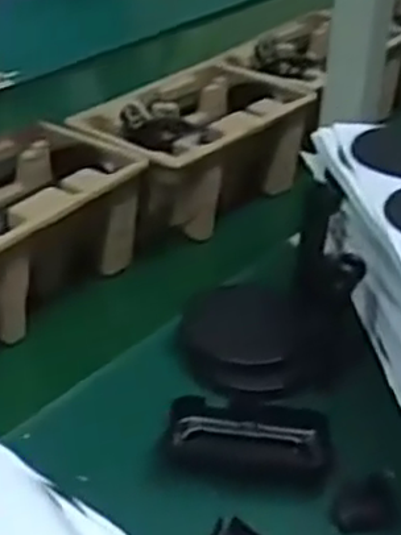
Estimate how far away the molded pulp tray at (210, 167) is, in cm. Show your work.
Opposite edges: (66, 125), (315, 93)
Physical size ~ 25.3 cm
Size in the image = sqrt((315 - 66)**2 + (125 - 93)**2) = 251 px
Focal length ~ 850 px
Depth = focal length * physical size / size in the image = 850 * 25.3 / 251 = 85.7 cm
